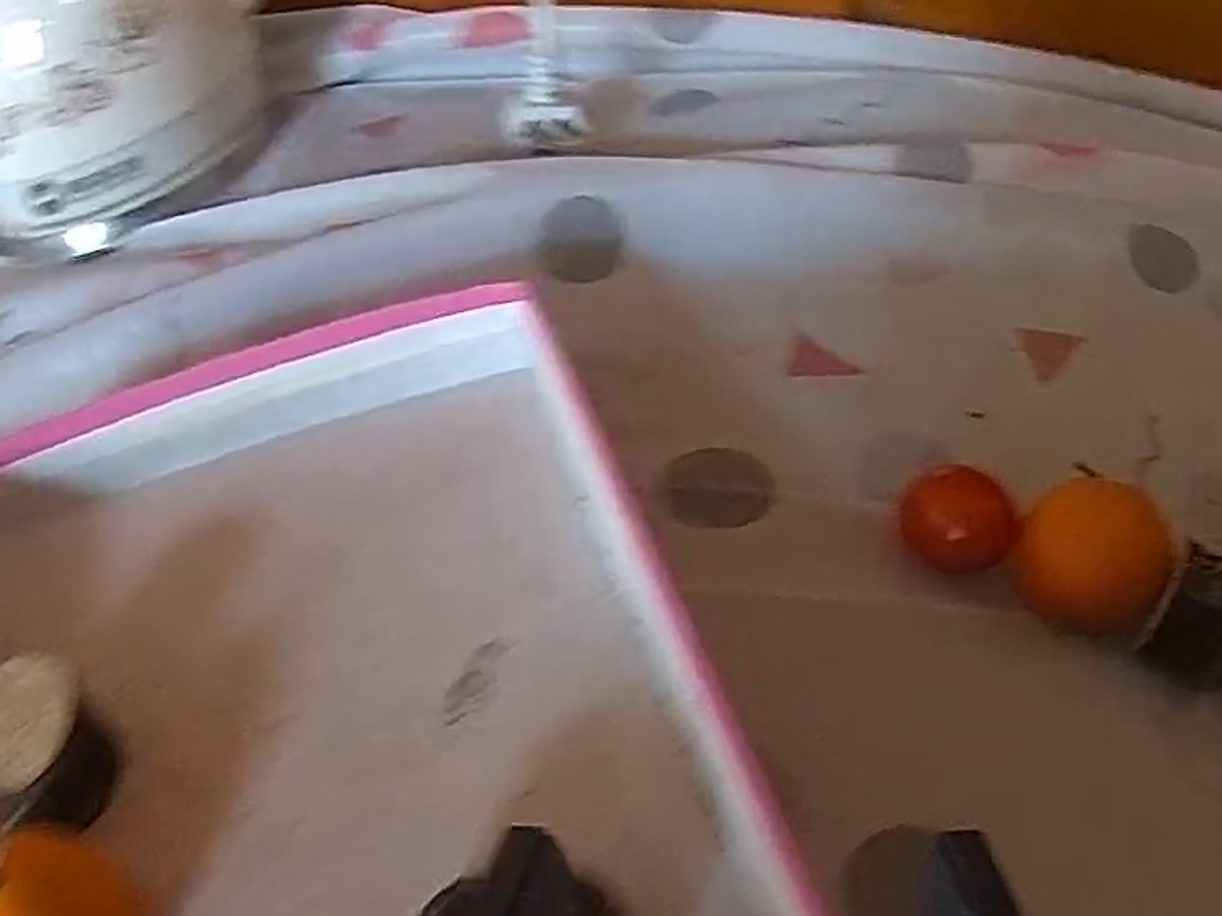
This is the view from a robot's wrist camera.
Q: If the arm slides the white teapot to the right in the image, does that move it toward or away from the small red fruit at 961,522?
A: toward
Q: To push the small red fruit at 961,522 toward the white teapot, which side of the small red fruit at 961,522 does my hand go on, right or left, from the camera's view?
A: right
